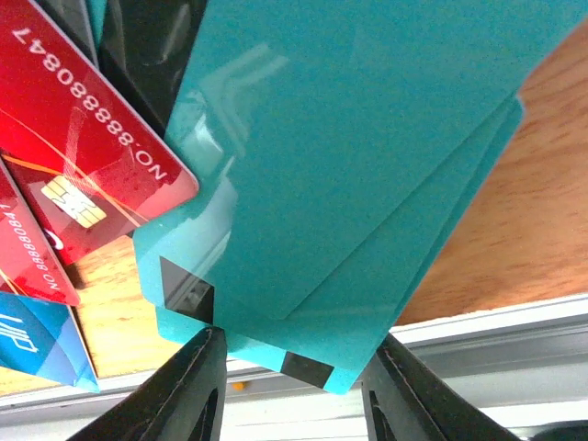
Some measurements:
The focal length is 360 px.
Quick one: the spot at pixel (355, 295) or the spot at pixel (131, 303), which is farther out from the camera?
The spot at pixel (131, 303)
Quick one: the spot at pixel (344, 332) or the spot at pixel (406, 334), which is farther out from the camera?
The spot at pixel (406, 334)
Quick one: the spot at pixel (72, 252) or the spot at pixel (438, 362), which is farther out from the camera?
The spot at pixel (438, 362)
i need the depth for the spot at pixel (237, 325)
8.5 centimeters
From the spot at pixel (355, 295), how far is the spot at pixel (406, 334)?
5.3 centimeters
